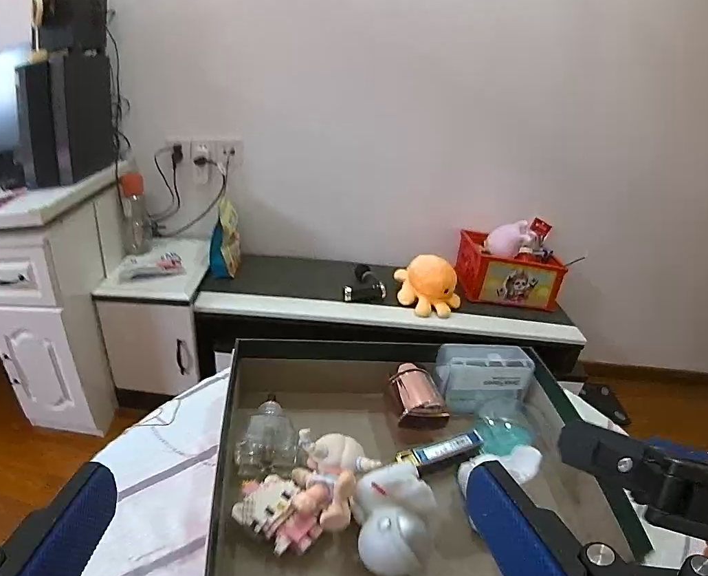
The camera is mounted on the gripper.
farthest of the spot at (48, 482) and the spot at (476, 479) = the spot at (48, 482)
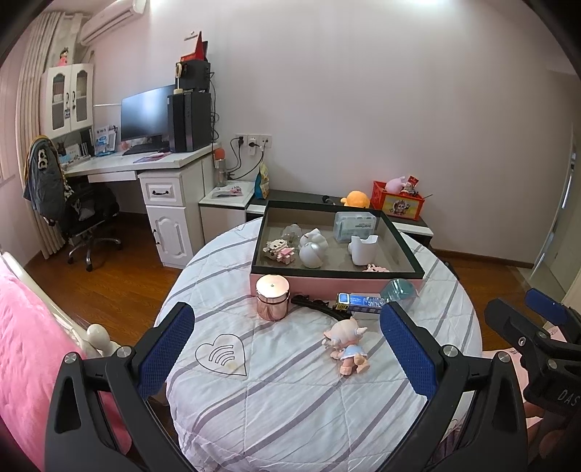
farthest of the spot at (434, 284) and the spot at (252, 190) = the spot at (252, 190)
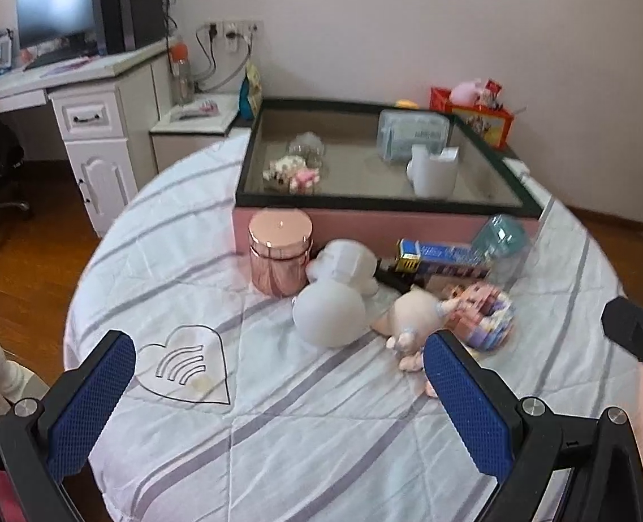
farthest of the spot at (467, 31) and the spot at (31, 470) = the spot at (467, 31)
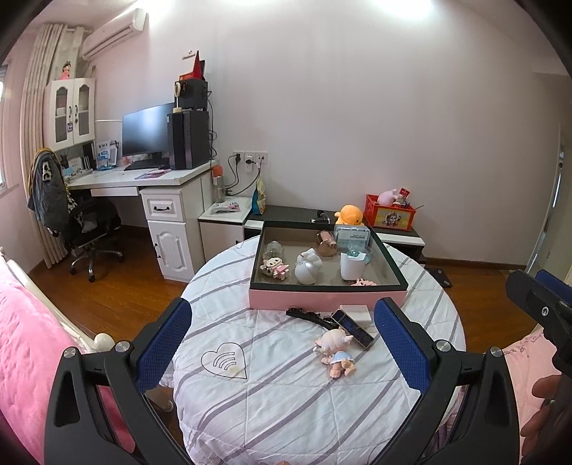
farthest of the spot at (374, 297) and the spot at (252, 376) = the spot at (374, 297)
